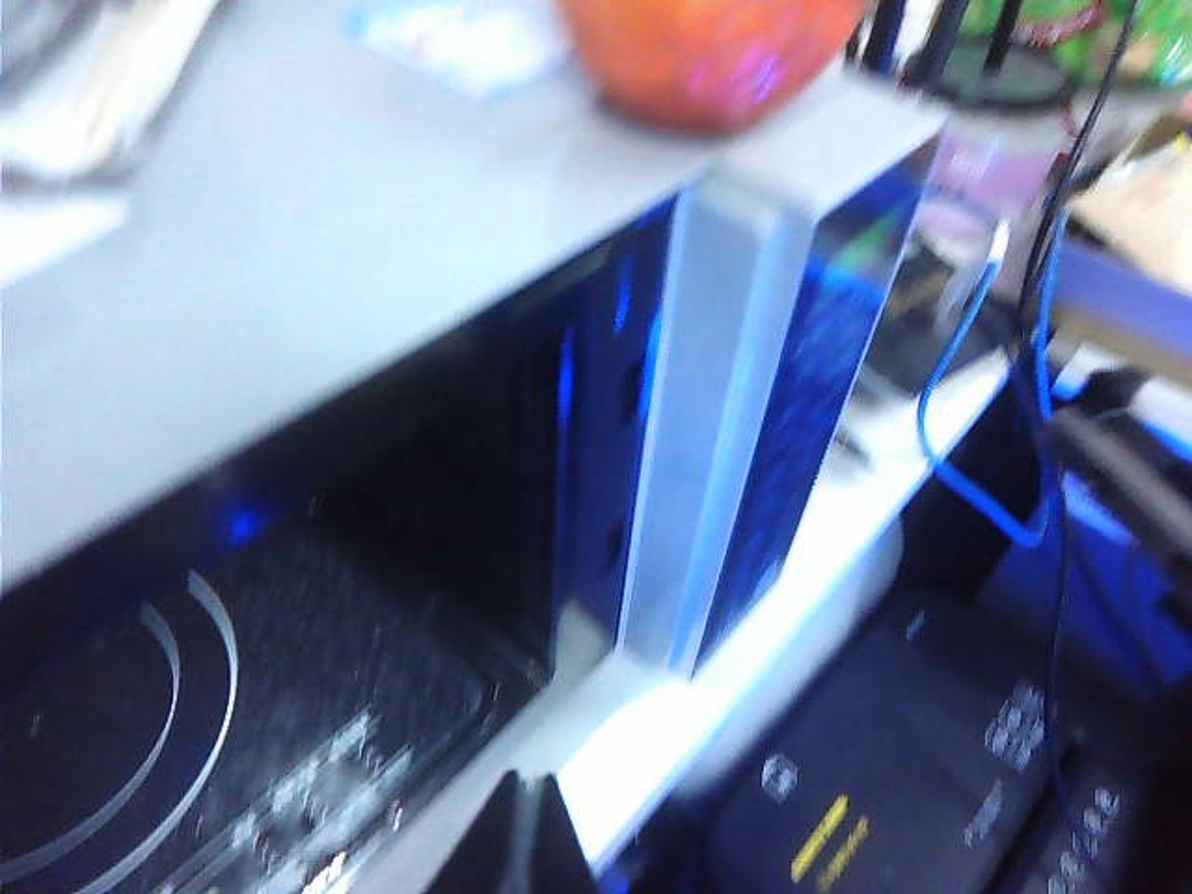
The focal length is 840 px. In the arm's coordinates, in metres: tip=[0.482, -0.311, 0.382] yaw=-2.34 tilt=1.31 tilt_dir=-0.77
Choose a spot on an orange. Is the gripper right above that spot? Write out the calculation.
Orange: pixel (704, 53)
Where the gripper would land: (532, 820)
Offset right in the picture ≈ 0.026 m
Offset up in the picture ≈ 0.149 m
Picture right, in the arm's axes = (cos(yaw), sin(yaw)) = (cos(-2.34), sin(-2.34)) = (-0.696, -0.718)
Picture up, in the arm's axes = (-sin(yaw), cos(yaw)) = (0.718, -0.696)
Move = offset right × picture right + offset up × picture up = 0.026 × (-0.696, -0.718) + 0.149 × (0.718, -0.696) = (0.089, -0.122) m
Goal = tip + move = (0.482, -0.311) + (0.089, -0.122) = (0.571, -0.433) m
Length of the move = √(0.089² + (-0.122)²) = 0.151 m
Lined up (within 0.02 m)? 0.151 ≥ 0.02, so no
